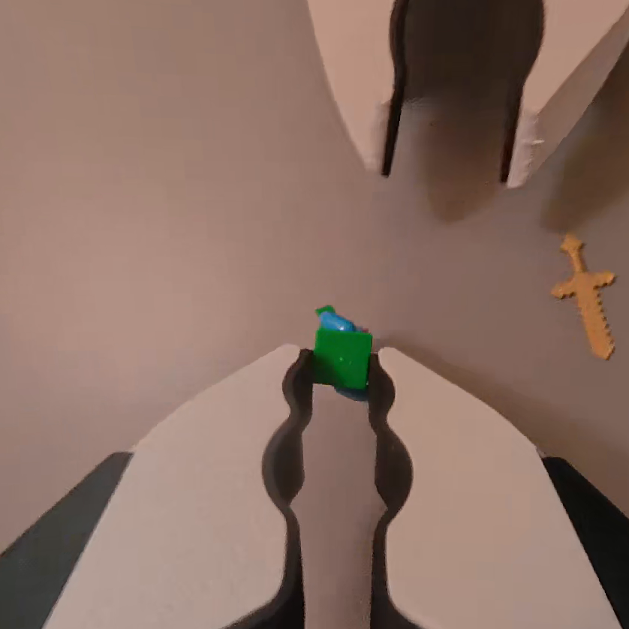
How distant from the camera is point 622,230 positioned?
17.4 cm

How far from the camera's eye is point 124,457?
0.092m

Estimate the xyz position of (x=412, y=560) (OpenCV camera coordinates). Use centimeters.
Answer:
(1.2, 3.1, 7.2)

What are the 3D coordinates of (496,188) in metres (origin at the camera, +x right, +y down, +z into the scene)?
(0.054, -0.036, 0.182)

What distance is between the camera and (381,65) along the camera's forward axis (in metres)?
0.138

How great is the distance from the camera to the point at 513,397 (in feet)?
0.563

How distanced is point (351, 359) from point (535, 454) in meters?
0.047

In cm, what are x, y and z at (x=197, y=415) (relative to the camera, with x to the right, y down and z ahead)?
(-2.0, 1.8, 10.2)

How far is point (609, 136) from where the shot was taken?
178 mm

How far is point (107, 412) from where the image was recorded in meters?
0.193

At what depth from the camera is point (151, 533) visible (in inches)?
3.05

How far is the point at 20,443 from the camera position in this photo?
197 millimetres

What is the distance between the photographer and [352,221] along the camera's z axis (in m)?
0.188
